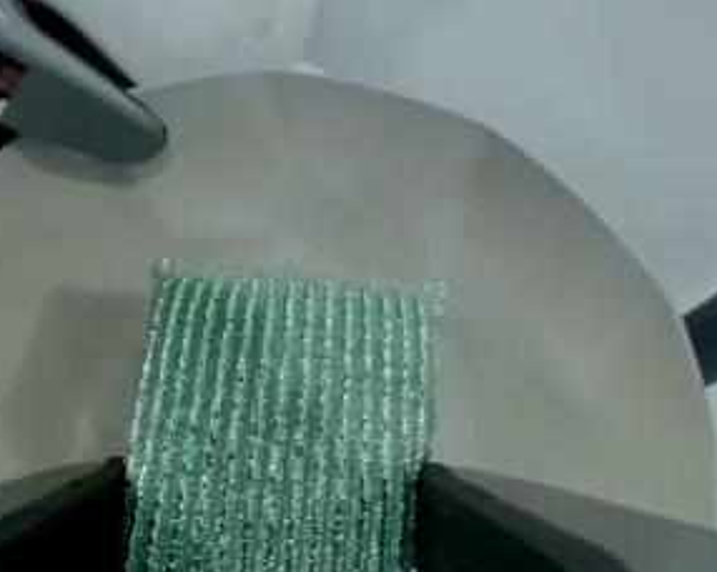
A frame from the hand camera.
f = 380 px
Query: Find the depth of the scrubber at 277,490. No need to be exact.
Result: ~3 in
Query: Pixel 317,465 is how far from the camera? No need to be exact.
Result: ~3 in
Query: is pixel 264,99 more distant from the lens than pixel 194,317
Result: Yep
Query: Between pixel 512,16 and pixel 384,472, what's closest to the camera?
Result: Pixel 384,472
Query: How far away from the viewer does pixel 354,319 sit? No need to be exact.
Result: ~4 in
